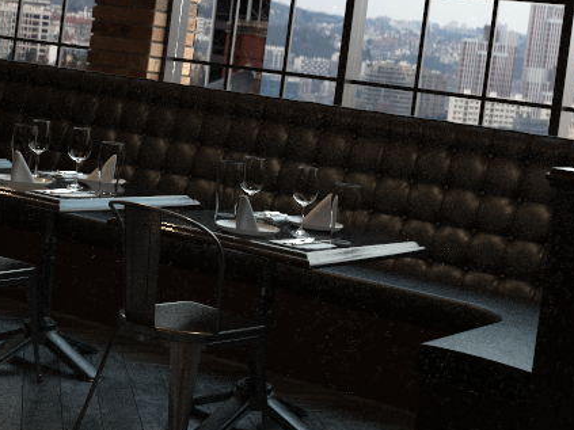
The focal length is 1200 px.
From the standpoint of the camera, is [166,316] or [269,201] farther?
[269,201]

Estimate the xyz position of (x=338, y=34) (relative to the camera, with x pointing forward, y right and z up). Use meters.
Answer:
(6.51, 0.28, 0.99)

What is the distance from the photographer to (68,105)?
22.3ft

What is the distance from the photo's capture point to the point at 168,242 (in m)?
5.72

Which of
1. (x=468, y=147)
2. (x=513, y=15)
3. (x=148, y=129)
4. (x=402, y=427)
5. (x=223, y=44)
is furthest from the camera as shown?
(x=223, y=44)

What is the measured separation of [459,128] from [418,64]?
80 cm

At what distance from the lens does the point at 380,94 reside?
6382 mm

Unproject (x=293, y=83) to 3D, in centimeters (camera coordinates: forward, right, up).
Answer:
(668, 4, 73)

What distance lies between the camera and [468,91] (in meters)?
6.10

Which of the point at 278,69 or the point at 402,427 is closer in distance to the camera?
the point at 402,427

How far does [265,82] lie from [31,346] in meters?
2.15

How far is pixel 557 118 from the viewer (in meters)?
5.77

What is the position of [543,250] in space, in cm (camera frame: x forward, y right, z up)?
(523, 112, -15)

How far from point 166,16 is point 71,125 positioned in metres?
0.87

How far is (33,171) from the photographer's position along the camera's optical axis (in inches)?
213

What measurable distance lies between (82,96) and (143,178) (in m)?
0.69

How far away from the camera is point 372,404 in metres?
5.12

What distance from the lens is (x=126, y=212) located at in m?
3.98

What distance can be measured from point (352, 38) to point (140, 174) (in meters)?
1.34

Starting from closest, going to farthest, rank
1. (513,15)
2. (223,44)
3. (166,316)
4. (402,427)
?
(166,316) → (402,427) → (513,15) → (223,44)

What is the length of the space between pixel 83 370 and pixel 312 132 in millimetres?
1705

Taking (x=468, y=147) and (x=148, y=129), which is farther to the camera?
(x=148, y=129)

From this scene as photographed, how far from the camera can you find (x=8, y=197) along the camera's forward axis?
4642 mm
